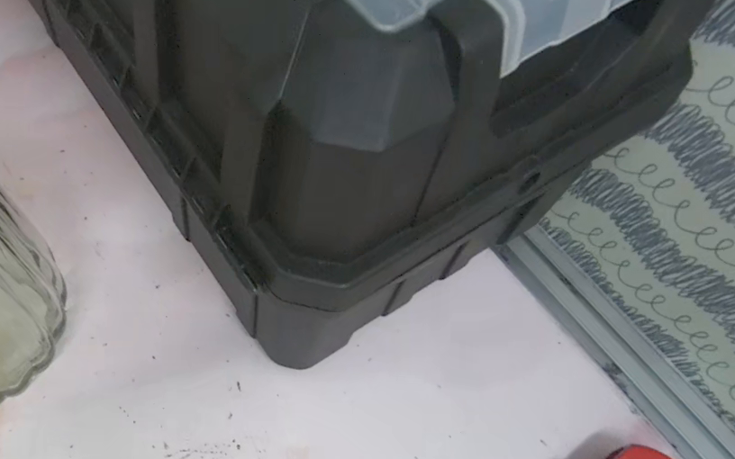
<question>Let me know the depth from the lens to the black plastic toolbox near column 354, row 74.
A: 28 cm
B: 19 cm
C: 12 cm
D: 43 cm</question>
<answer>B</answer>
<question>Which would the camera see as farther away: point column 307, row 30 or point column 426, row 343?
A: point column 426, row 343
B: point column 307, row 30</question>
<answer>A</answer>
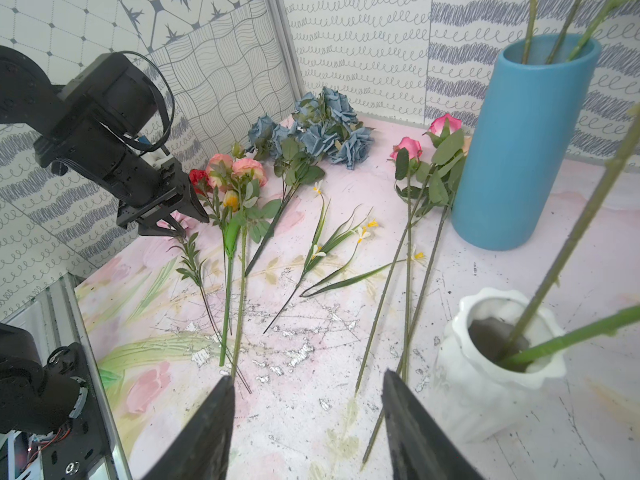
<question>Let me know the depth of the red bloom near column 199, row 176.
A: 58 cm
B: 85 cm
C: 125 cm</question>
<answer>A</answer>
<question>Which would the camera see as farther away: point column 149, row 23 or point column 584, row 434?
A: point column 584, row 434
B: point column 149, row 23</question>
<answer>B</answer>
